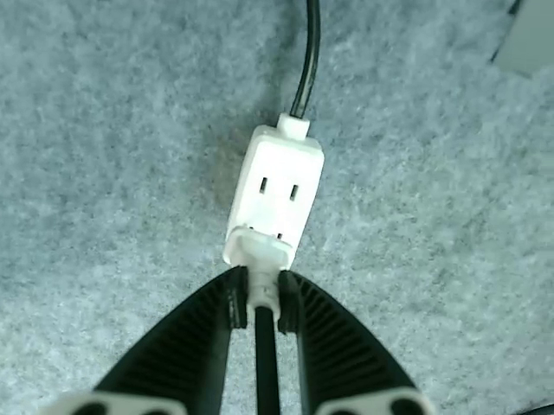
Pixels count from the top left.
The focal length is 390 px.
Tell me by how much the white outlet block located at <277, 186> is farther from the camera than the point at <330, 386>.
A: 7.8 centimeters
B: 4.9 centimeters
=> B
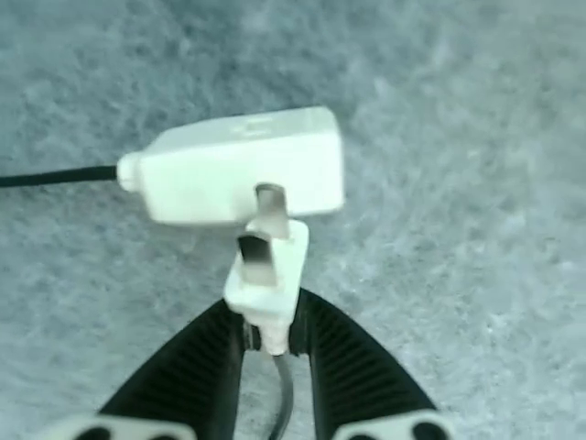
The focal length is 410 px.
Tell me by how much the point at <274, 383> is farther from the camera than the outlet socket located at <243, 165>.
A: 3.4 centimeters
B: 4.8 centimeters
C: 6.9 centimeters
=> C
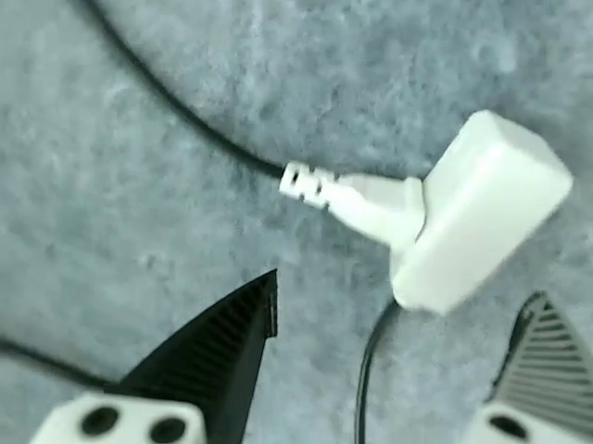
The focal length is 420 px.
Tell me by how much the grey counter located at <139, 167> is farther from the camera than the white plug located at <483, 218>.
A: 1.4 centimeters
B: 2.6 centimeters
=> B
